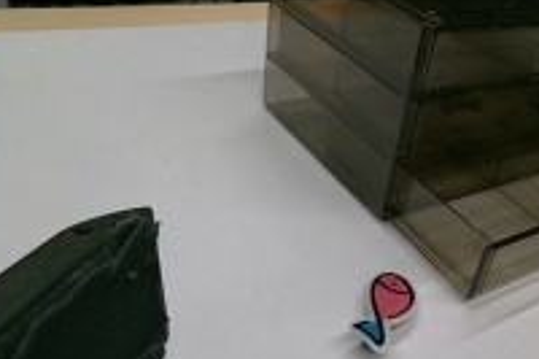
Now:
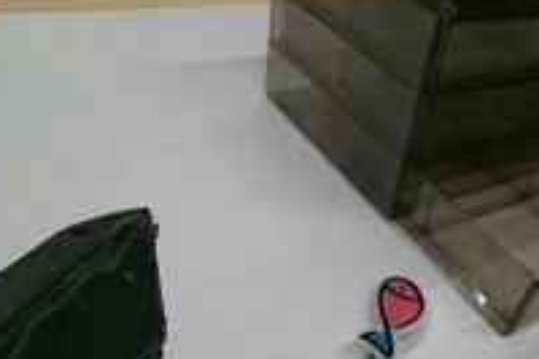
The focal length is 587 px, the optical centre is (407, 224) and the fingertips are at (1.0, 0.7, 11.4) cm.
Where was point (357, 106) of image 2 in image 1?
[350, 114]
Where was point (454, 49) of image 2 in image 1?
[439, 58]
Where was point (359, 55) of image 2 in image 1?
[352, 66]
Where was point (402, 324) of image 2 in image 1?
[393, 315]
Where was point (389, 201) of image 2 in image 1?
[381, 202]
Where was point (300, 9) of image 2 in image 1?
[296, 24]
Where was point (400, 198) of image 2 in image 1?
[392, 200]
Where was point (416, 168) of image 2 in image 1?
[406, 170]
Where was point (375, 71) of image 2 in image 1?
[367, 80]
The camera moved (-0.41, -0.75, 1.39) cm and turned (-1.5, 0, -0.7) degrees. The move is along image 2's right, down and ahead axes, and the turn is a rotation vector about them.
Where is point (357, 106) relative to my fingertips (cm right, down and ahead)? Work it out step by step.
Match in image 1: (350, 114)
Lens distortion: small
With the camera's turn undone = (350, 114) rotated by (1.5, 0, 0.7) degrees = (351, 97)
Disparity in y = 97 - 106 = -9 px, too small to triangulate
Depth by eye ≈ 28.4 cm
Right of the camera = (x - centre x) × depth / focal length = (357 - 407) × 28.4 / 587 = -2.4 cm
Down from the camera = (y - centre y) × depth / focal length = (106 - 224) × 28.4 / 587 = -5.7 cm
Offset = (right, down, depth) - fingertips = (-2.4, -5.7, 28.4) - (1.0, 0.7, 11.4) = (-3.4, -6.4, 17.0) cm
Between the fingers? no
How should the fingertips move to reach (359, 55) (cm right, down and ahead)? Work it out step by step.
Match in image 1: (352, 66)
Lens distortion: small
With the camera's turn undone = (352, 66) rotated by (1.5, 0, 0.7) degrees = (354, 49)
Disparity in y = 49 - 55 = -6 px, too small to triangulate
Depth by eye ≈ 27.4 cm
Right of the camera = (x - centre x) × depth / focal length = (359 - 407) × 27.4 / 587 = -2.2 cm
Down from the camera = (y - centre y) × depth / focal length = (55 - 224) × 27.4 / 587 = -7.9 cm
Offset = (right, down, depth) - fingertips = (-2.2, -7.9, 27.4) - (1.0, 0.7, 11.4) = (-3.2, -8.6, 16.0) cm
Between the fingers? no
